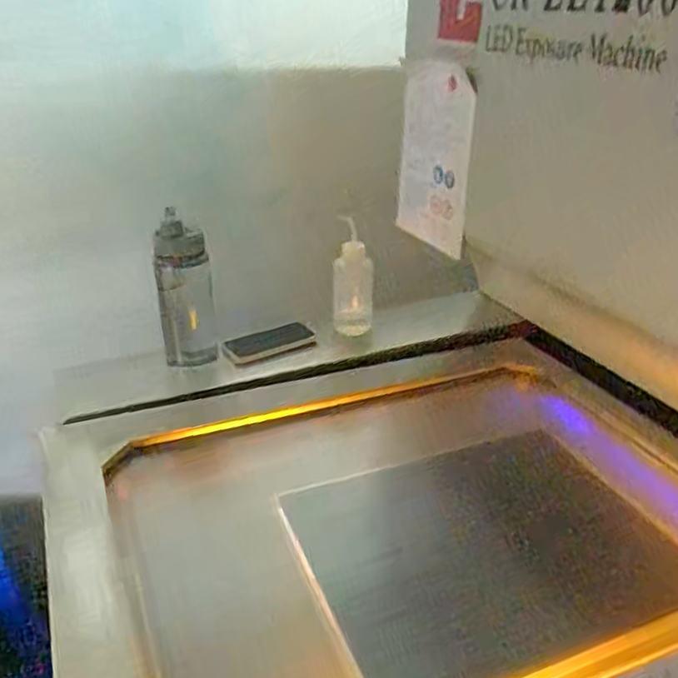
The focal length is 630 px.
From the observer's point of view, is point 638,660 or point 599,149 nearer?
point 638,660

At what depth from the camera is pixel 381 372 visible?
3.713ft

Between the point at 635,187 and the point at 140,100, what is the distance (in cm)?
99.6

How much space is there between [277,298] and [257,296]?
0.058 m

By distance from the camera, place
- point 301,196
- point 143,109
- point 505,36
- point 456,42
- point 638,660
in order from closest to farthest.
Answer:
point 638,660, point 505,36, point 456,42, point 143,109, point 301,196

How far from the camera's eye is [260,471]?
989mm

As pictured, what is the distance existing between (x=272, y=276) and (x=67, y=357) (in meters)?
0.588

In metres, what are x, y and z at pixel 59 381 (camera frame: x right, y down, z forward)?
(-0.729, 0.112, 1.643)

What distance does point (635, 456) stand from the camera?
1028 millimetres

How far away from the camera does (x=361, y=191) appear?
1489mm

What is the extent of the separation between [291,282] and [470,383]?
0.689 m

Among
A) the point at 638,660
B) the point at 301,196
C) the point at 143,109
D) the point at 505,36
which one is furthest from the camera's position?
the point at 301,196

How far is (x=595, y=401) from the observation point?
1.130m

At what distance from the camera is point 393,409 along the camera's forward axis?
1.080 m

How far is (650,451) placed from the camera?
3.414 ft

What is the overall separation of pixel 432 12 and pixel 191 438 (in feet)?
2.675

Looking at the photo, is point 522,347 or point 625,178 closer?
point 625,178

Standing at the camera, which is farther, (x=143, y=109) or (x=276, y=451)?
(x=143, y=109)

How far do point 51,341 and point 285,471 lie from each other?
3.071 feet

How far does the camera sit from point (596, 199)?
1.119 meters

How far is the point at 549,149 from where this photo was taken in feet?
3.514

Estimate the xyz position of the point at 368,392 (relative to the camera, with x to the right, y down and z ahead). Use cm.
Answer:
(5.1, 9.3, 109.1)

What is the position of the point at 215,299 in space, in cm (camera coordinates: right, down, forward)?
(-31.7, -10.1, 161.3)
